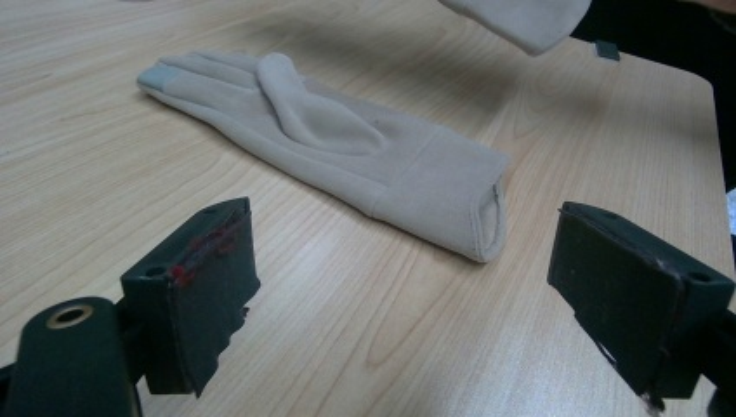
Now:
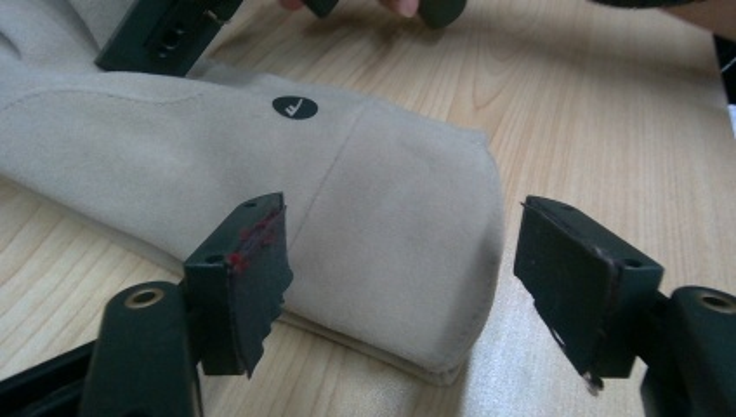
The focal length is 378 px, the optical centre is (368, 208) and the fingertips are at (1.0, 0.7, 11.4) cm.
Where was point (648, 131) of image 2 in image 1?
[648, 163]
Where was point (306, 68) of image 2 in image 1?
[399, 103]
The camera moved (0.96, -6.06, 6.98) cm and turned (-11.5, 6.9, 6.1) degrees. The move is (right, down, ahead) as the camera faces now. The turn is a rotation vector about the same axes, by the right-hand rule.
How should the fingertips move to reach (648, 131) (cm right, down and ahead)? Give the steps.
Match in image 1: (648, 163)
Lens distortion: small
Without the rotation = (648, 163) rotated by (11.5, -6.9, -6.1) degrees = (585, 63)
Parallax in y = 63 − 131 = -68 px
Pixels from centre = 63 − 208 = -145 px
Depth = (focal length × move down − pixels from centre × move ahead) / parallax = (378 × (-6.06) − (-145) × 6.98) / (-68) = (-2290.68 − (-1012.1)) / (-68) = -1278.58 / (-68) = 18.8 cm
Right of the camera ≈ 14.1 cm
Down from the camera ≈ -3.9 cm
Offset = (right, down, depth) − fingertips = (14.1, -3.9, 18.8) − (1.0, 0.7, 11.4) = (13.1, -4.6, 7.4) cm
Between the fingers? no
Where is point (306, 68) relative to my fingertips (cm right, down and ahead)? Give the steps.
Match in image 1: (399, 103)
Lens distortion: small
Without the rotation = (399, 103) rotated by (11.5, -6.9, -6.1) degrees = (337, 15)
Parallax in y = 15 − 68 = -53 px
Pixels from centre = 15 − 208 = -193 px
Depth = (focal length × move down − pixels from centre × move ahead) / parallax = (378 × (-6.06) − (-193) × 6.98) / (-53) = (-2290.68 − (-1347.14)) / (-53) = -943.54 / (-53) = 17.8 cm
Right of the camera = (x − centre x) × depth / focal length = (306 − 368) × 17.8 / 378 = -2.9 cm
Down from the camera = (y − centre y) × depth / focal length = (68 − 208) × 17.8 / 378 = -6.6 cm
Offset = (right, down, depth) − fingertips = (-2.9, -6.6, 17.8) − (1.0, 0.7, 11.4) = (-3.9, -7.3, 6.4) cm
Between the fingers? no
